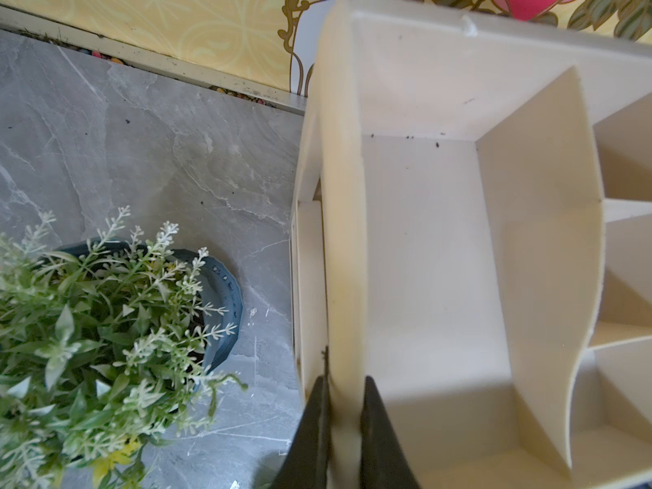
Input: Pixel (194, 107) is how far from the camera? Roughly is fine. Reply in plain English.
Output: From the viewpoint of this photo, pixel (194, 107) is 35 cm away.
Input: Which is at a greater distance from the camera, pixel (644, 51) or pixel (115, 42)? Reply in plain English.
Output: Of pixel (644, 51) and pixel (115, 42), the one sitting further away is pixel (115, 42).
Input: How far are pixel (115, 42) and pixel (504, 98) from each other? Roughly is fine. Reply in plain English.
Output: Pixel (115, 42) and pixel (504, 98) are 45 cm apart.
